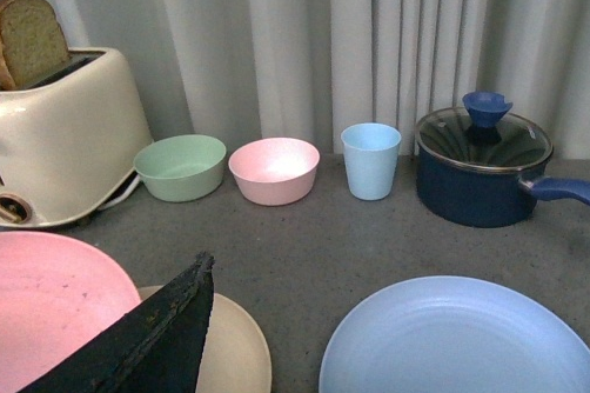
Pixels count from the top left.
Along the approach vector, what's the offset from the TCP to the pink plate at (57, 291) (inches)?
6.0 inches

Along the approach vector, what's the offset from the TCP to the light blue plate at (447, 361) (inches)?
7.4 inches

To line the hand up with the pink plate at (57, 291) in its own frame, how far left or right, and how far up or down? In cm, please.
left by 21.5 centimetres and down by 15.7 centimetres

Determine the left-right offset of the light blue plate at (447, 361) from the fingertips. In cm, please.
right by 6.2 centimetres

